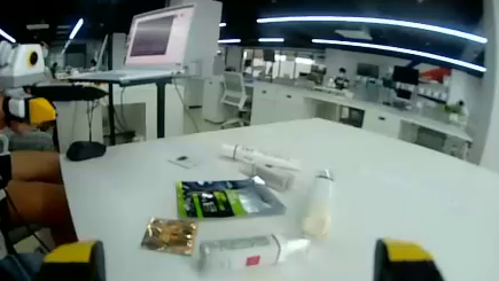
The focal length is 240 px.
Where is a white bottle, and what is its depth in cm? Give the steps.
Position in the image: (241, 154)
Edges: (222, 149), (300, 168)
Span in the image = sqrt((300 - 222)^2 + (168 - 149)^2) = 80 px
Real span: about 18.0 cm
Depth = focal length * real span / span in the image = 240 * 18.0 / 80 = 54.0 cm
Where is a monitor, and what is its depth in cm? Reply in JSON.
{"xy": [160, 33], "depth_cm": 79.0}
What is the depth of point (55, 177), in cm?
71.1
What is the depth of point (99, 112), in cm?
168.2
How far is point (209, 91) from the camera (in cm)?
401.9
